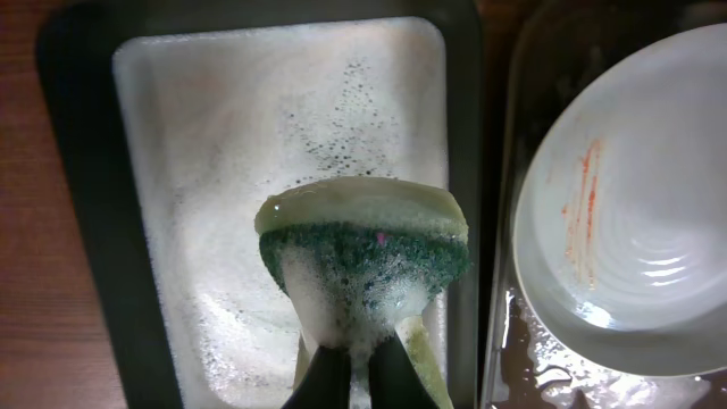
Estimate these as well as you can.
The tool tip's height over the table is five inches.
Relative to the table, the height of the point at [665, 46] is zero inches.
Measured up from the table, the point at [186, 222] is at zero inches.
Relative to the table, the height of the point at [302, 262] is four inches.
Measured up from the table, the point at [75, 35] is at one inch.
